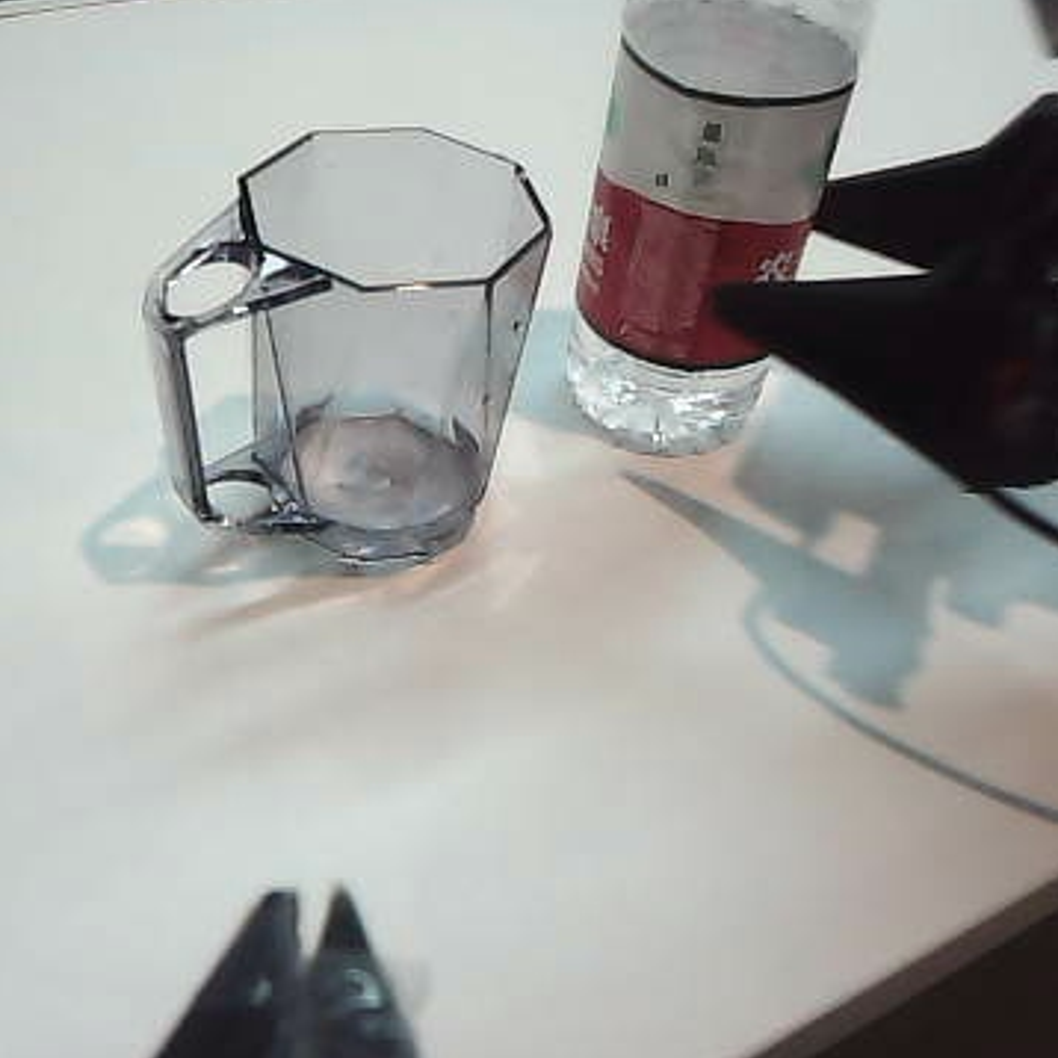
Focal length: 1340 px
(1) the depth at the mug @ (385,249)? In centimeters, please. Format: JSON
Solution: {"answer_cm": 37.6}
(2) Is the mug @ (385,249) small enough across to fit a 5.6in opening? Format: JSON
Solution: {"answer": true}
